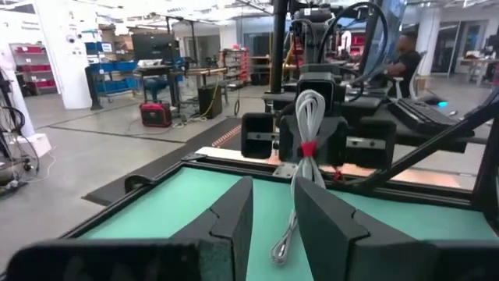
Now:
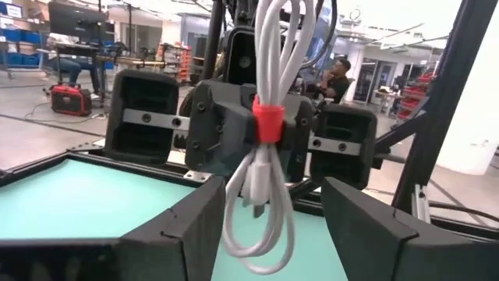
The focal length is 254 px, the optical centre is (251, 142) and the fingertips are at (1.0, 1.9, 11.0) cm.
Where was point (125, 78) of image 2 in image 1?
[247, 118]
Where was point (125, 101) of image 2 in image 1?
[247, 128]
